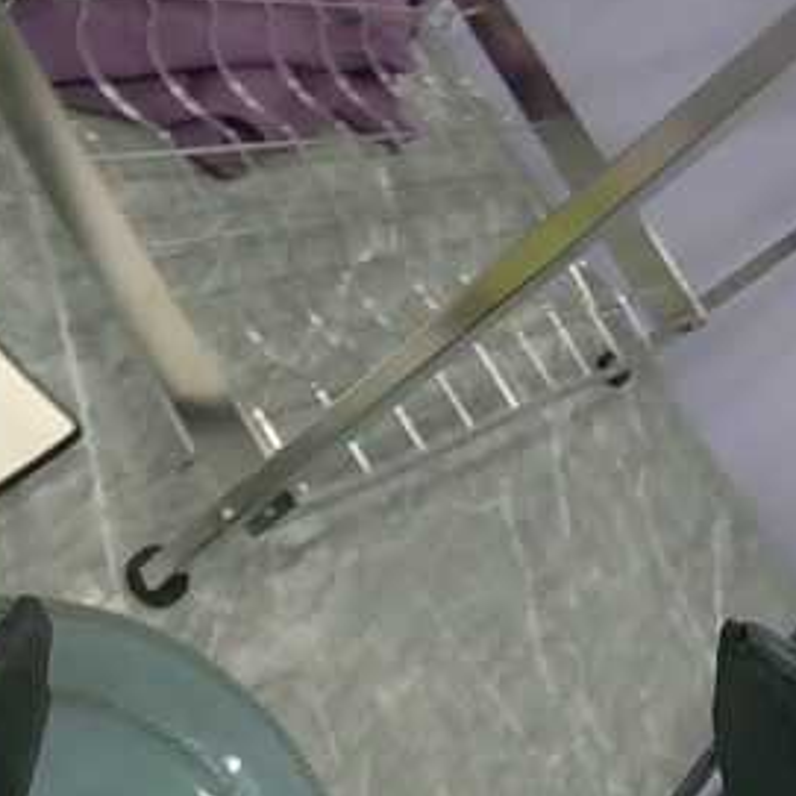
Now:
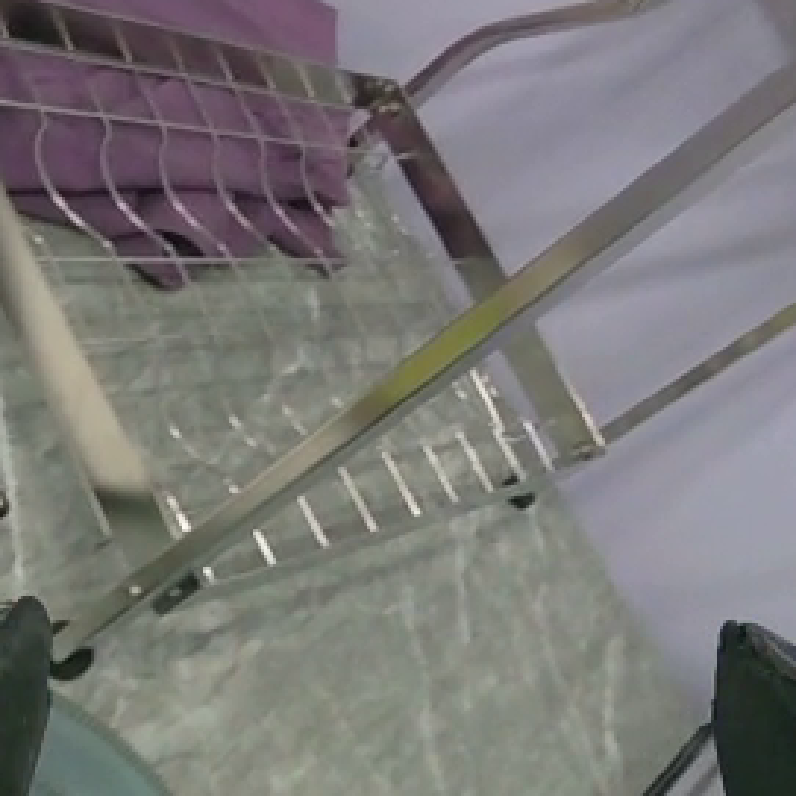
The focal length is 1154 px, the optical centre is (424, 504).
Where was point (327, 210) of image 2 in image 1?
[392, 77]
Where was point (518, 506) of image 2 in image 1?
[614, 385]
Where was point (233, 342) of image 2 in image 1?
[304, 231]
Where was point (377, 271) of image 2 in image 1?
[450, 141]
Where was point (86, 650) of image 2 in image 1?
[181, 575]
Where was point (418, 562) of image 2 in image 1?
[513, 453]
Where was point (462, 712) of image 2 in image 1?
[568, 609]
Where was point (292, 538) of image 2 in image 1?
[380, 437]
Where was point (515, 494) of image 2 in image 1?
[611, 375]
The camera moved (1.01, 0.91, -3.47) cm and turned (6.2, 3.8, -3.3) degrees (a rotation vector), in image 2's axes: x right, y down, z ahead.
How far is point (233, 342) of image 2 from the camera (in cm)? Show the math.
In image 1: (304, 231)
Lens distortion: small
With the camera's turn undone = (304, 231) rotated by (-6.2, -3.8, 3.3) degrees = (241, 350)
Parallax in x = 241 - 233 = 8 px, too small to triangulate
Estimated depth ≈ 62.4 cm
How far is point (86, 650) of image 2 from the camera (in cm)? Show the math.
In image 1: (181, 575)
Lens distortion: small
With the camera's turn undone = (181, 575) rotated by (-6.2, -3.8, 3.3) degrees = (89, 687)
Parallax in y = 687 - 650 = 37 px
Pixels from centre = 687 - 504 = 183 px
Depth = (focal length * move down - pixels from centre * move ahead) / parallax = (1154 * 0.91 - 183 * (-3.47)) / 37 = (1050.14 - (-635.01)) / 37 = 1685.15 / 37 = 45.5 cm
